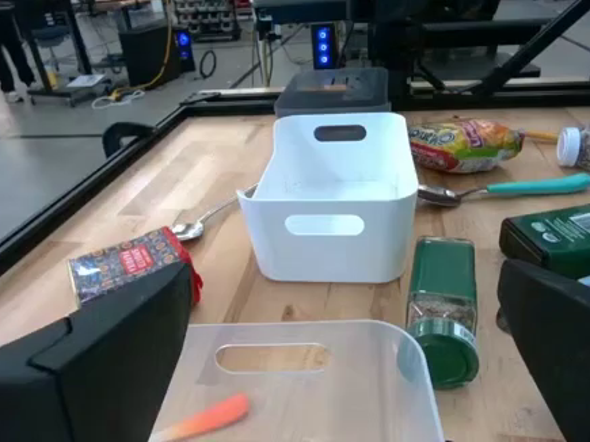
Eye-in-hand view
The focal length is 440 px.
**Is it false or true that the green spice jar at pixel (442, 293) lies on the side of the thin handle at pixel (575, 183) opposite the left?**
False.

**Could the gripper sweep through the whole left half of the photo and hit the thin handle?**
No.

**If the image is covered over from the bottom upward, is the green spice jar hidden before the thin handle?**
Yes.

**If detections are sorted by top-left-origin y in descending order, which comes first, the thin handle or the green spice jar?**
The green spice jar.

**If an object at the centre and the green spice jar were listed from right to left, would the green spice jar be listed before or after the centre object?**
Before.

